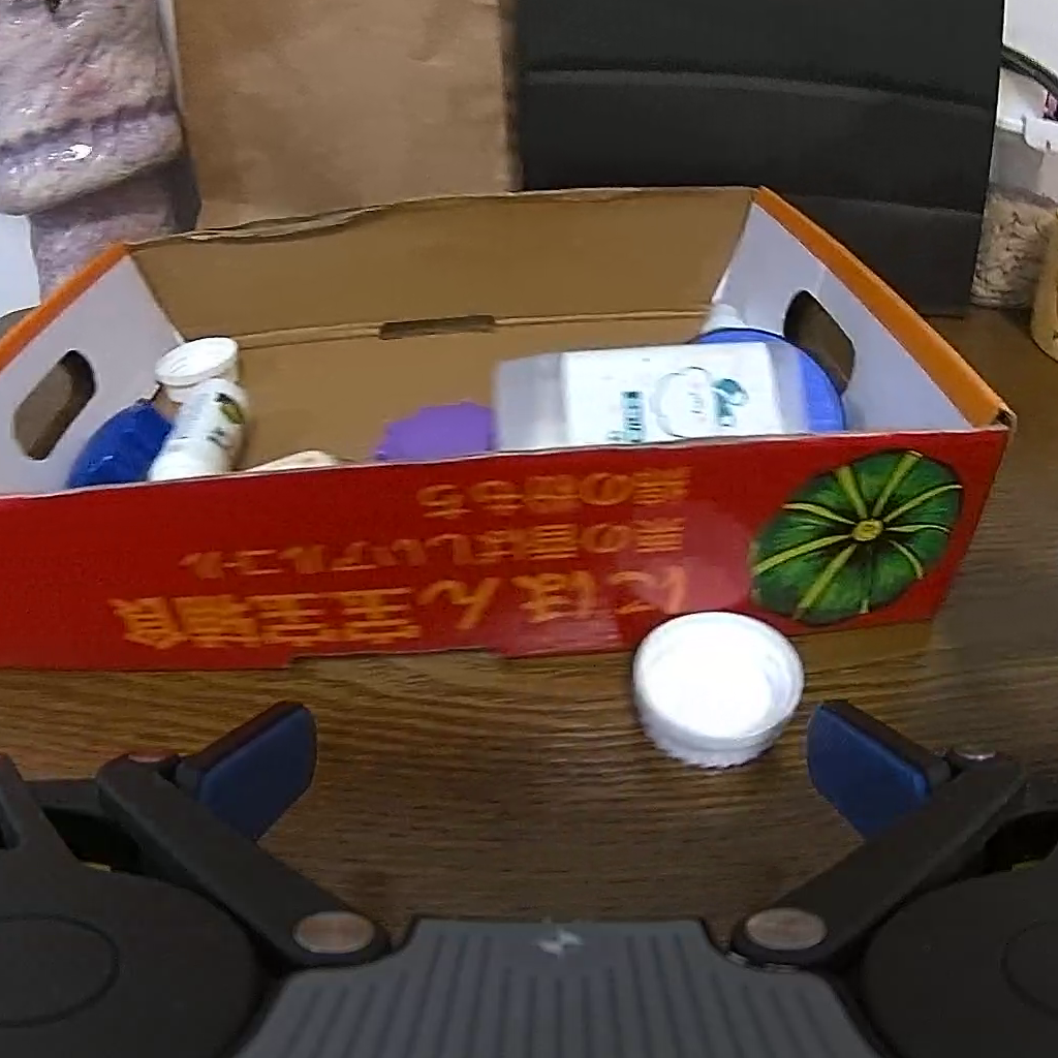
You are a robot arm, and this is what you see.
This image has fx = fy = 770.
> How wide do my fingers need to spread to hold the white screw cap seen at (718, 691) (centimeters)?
4.3 cm.
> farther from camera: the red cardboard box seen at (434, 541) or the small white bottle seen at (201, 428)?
The small white bottle.
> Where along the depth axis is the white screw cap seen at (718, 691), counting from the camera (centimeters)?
18.3 cm.
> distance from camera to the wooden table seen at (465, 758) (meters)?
0.188 m.
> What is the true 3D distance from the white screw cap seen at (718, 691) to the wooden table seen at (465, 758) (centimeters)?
6.5 cm.
